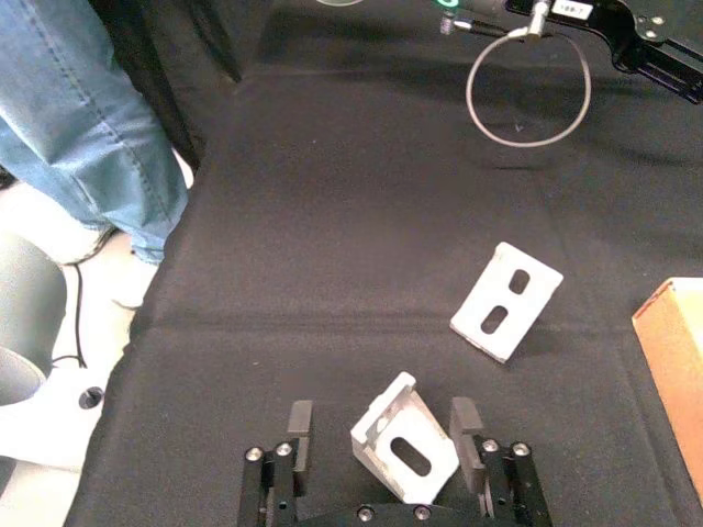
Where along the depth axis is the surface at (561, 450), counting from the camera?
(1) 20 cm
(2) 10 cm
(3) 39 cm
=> 1
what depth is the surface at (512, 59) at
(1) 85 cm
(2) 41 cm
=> 2
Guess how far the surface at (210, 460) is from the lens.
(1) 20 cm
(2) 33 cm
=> 1
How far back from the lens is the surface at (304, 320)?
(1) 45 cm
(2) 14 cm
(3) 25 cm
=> 3
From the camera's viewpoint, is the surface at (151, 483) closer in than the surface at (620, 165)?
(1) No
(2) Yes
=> 2
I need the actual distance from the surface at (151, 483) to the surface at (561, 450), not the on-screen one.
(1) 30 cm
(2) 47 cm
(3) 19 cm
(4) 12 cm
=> 3
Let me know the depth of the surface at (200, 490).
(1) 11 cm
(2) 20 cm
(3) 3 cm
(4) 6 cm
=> 2
